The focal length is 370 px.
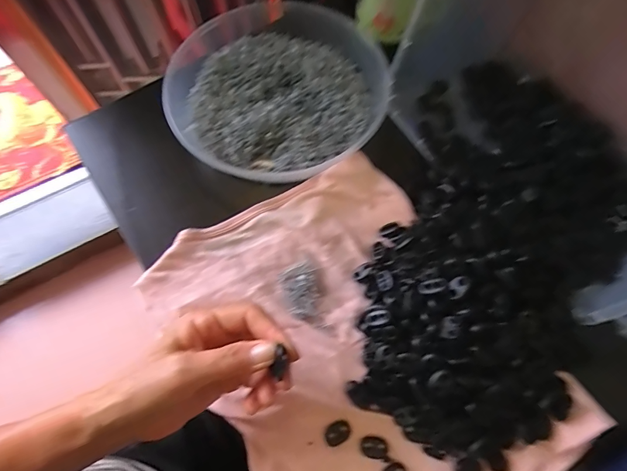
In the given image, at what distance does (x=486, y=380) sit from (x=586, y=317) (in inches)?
4.29

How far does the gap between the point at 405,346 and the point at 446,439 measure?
0.240 feet

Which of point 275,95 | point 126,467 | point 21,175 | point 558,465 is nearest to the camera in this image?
point 558,465

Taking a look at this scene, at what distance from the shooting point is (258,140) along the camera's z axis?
0.395m

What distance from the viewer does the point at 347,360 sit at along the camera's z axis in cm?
31.5

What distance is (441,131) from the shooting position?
1.332 feet

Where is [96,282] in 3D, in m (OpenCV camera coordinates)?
(-0.683, 0.147, 1.179)

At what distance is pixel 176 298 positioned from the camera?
13.19 inches

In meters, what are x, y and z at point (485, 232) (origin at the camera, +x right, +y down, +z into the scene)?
(0.147, -0.002, 0.320)

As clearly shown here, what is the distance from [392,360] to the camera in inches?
11.74

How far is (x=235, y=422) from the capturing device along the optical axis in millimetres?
294

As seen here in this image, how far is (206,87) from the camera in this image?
0.428 meters

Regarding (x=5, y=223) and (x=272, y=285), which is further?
(x=5, y=223)

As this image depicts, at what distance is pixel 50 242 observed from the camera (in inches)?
42.31

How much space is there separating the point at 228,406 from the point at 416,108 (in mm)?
355

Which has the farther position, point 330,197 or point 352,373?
point 330,197

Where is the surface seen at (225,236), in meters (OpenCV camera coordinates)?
(-0.085, 0.001, 0.360)

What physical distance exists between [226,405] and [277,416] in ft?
0.142

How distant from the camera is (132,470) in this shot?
356 mm

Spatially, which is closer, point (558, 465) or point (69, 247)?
point (558, 465)

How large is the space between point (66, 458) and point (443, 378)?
10.74 inches

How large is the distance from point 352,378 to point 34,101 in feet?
5.616

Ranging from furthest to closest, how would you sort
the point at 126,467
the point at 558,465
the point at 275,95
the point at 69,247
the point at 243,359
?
the point at 69,247 > the point at 275,95 > the point at 126,467 > the point at 558,465 > the point at 243,359
